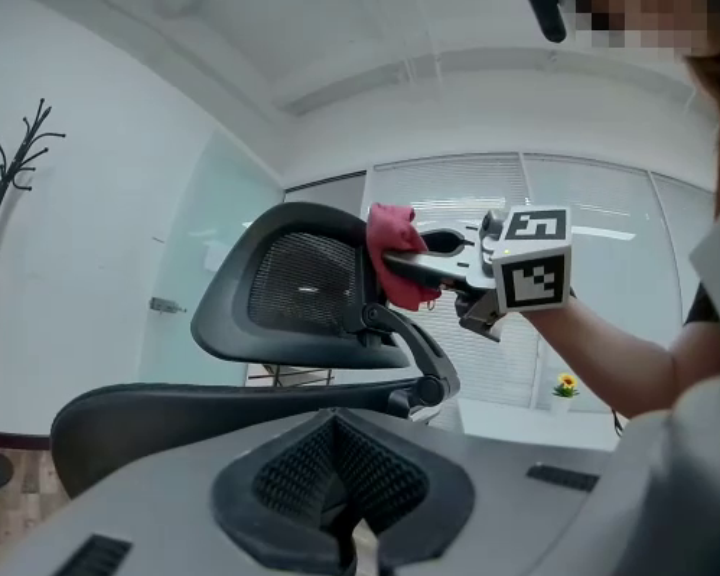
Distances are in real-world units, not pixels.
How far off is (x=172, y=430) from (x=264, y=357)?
0.321 ft

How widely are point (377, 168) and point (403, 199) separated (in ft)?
1.320

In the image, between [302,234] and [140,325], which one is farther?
[140,325]

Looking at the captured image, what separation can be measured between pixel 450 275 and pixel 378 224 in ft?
0.311

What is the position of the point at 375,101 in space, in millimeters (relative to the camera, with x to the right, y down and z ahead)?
(216, -1906, 1874)

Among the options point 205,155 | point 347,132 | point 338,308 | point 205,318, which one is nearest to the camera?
point 205,318

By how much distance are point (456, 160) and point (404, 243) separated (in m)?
1.619

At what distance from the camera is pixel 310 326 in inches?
8.83

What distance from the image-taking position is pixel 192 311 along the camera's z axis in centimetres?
123.1

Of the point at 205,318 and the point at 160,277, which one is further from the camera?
the point at 160,277

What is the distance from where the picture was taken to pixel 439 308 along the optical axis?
1.255m

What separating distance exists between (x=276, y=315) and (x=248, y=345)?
2.11 inches

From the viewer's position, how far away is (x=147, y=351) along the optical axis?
3.081 feet

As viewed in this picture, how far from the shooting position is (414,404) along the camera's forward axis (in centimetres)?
16.4

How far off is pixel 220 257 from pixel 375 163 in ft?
4.674

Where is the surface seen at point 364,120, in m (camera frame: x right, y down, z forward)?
(0.084, -1.636, 1.857)

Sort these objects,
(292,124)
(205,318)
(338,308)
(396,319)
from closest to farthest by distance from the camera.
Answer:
(205,318), (396,319), (338,308), (292,124)

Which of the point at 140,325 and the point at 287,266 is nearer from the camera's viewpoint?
the point at 287,266

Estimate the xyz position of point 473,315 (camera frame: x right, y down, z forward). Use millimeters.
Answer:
(122, 28, 222)

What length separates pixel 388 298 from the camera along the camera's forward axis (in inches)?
10.99

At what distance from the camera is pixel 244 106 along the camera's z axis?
1.594m

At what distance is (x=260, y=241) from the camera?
0.207 metres

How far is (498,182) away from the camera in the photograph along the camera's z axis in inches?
50.60
